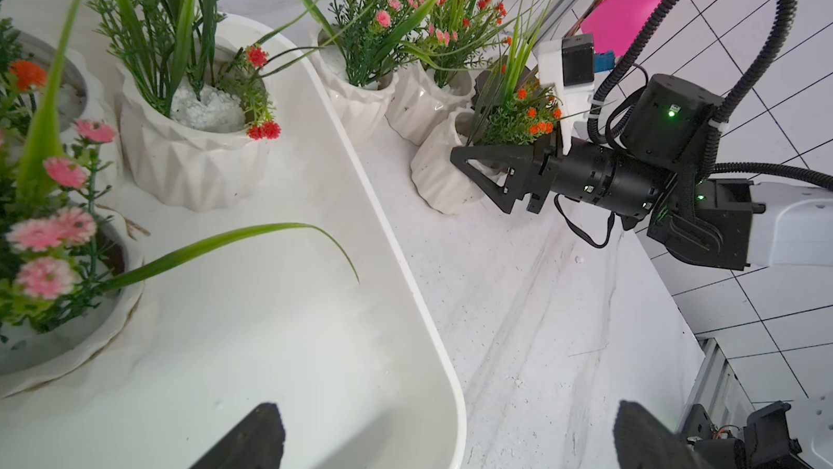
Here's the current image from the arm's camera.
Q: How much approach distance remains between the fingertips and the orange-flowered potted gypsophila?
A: It's 29.4 cm.
